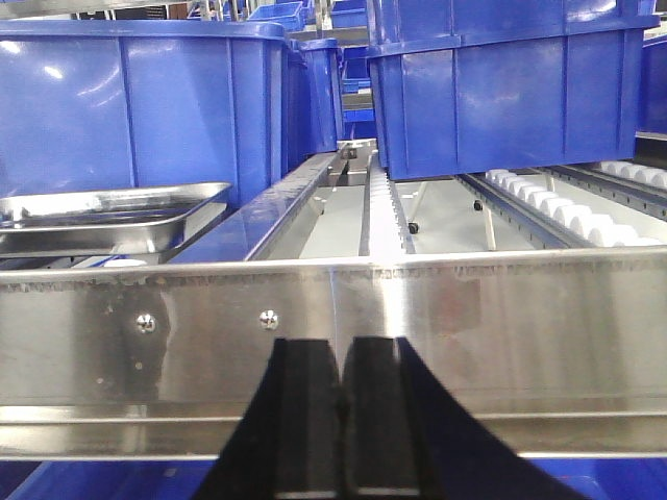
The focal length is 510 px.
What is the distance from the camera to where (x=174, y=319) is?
0.239m

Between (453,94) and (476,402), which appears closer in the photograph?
(476,402)

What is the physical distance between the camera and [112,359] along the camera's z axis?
9.58 inches

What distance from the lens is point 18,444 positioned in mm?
256

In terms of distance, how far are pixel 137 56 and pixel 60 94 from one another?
8.1 centimetres

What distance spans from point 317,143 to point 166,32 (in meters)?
0.518

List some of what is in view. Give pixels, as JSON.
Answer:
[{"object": "roller shelf", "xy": [439, 225]}, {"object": "silver trays", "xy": [104, 213]}]

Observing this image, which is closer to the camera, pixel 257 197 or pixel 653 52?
pixel 257 197

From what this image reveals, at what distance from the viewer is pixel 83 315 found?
0.241 metres

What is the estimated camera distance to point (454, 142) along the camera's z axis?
0.690 meters

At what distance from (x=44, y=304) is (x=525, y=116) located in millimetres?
576

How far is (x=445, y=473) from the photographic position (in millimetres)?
70

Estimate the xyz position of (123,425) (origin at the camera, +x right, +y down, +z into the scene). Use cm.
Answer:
(-10.2, 9.3, 25.1)

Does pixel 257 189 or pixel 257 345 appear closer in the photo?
pixel 257 345

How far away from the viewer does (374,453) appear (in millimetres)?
79

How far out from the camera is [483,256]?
22.4 centimetres

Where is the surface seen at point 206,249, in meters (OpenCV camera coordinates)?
(-0.072, 0.009, 0.293)

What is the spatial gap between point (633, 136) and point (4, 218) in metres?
0.663
